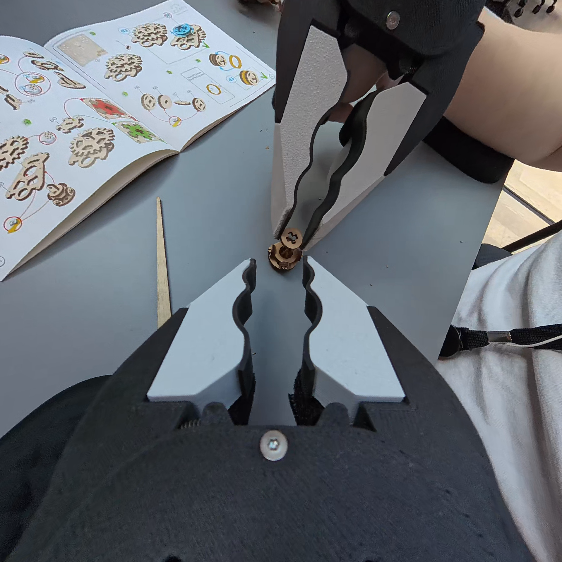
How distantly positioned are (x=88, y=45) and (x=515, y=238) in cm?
192.7

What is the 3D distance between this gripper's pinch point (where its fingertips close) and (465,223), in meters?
0.227

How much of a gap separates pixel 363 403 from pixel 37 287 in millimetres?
189

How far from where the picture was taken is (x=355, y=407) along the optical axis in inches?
2.48

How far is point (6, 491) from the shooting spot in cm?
10.1

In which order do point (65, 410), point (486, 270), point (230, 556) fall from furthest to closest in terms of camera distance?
point (486, 270)
point (65, 410)
point (230, 556)

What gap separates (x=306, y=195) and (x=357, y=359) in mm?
174

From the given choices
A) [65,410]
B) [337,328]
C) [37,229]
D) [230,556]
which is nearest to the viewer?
[230,556]

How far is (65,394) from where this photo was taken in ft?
0.395

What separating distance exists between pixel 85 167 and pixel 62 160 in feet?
0.047

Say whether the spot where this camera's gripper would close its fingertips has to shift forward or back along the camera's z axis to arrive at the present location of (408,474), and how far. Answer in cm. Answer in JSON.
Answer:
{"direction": "back", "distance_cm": 10.7}

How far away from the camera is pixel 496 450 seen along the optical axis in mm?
164

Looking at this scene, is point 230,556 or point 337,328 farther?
point 337,328

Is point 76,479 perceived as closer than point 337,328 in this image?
Yes

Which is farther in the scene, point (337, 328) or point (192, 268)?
point (192, 268)

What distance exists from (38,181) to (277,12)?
336mm

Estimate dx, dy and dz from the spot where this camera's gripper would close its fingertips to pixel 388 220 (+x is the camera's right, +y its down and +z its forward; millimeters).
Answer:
(104, -44, 75)

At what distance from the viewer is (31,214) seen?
14.6 cm

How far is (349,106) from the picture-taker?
0.540 feet

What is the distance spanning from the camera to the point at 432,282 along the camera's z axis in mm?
217

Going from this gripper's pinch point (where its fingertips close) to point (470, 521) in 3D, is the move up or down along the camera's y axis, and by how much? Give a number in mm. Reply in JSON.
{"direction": "down", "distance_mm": 55}

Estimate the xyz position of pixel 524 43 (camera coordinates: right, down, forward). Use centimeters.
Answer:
(21.9, -21.4, 21.2)

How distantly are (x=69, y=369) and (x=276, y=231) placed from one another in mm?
144

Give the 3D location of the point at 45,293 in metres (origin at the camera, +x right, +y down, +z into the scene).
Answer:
(-0.142, 0.007, 0.142)

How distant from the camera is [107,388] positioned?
65 mm

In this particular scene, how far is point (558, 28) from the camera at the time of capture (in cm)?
276.1

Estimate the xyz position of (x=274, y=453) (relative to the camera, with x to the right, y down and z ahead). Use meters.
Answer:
(-0.002, 0.040, 0.054)
